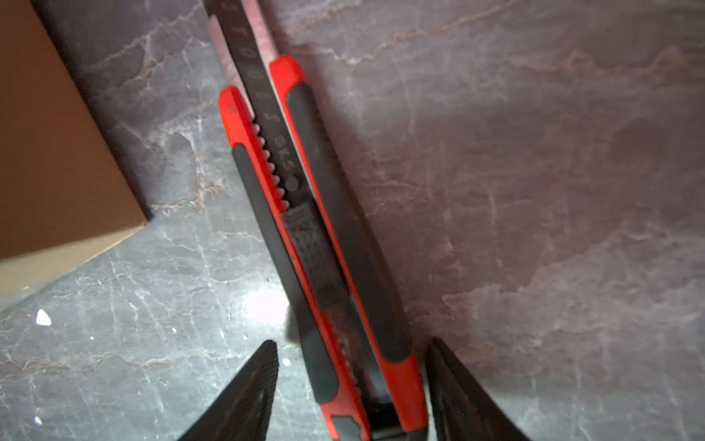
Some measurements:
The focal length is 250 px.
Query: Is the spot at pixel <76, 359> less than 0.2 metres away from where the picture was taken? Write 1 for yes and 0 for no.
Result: 1
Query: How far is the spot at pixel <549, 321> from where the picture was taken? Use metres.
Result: around 0.088 metres
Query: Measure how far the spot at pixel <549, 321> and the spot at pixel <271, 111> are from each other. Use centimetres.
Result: around 11.8 centimetres
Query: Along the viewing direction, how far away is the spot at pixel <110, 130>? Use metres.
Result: around 0.099 metres
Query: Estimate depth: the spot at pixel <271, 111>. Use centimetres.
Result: around 8.2 centimetres
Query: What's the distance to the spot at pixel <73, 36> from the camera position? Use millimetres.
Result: around 94 millimetres
